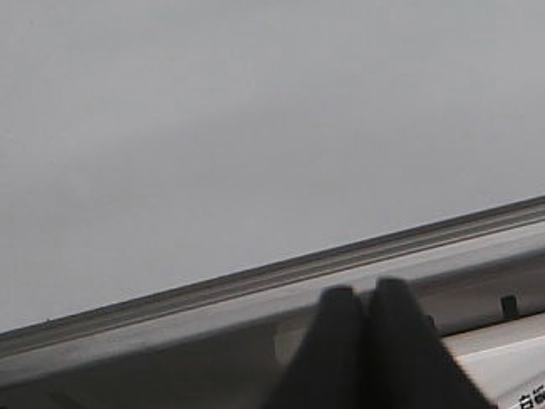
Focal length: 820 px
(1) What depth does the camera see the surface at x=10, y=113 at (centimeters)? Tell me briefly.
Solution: 27.5 cm from the camera.
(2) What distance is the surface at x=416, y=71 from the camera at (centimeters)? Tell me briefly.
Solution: About 25.4 cm from the camera.
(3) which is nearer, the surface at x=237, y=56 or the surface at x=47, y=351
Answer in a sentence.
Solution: Pretty sure it's the surface at x=237, y=56.
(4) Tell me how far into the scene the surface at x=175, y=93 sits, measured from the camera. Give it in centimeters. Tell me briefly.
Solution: Approximately 26.6 cm.
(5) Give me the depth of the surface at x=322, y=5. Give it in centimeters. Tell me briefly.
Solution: 24.9 cm, roughly.
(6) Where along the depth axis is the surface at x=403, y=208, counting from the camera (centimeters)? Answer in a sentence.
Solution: It's roughly 27.4 cm from the lens.
